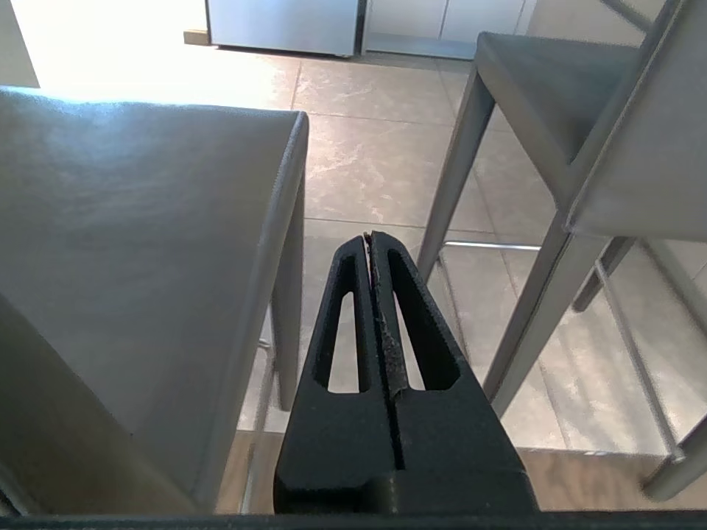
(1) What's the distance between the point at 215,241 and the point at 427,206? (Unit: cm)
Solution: 112.7 cm
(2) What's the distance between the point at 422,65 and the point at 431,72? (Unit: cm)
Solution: 7.6 cm
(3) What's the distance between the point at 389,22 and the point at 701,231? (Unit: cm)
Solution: 195.1 cm
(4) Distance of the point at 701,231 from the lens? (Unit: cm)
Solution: 43.7 cm
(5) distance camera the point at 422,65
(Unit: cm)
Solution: 214.1 cm
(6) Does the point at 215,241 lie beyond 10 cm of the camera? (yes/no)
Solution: Yes
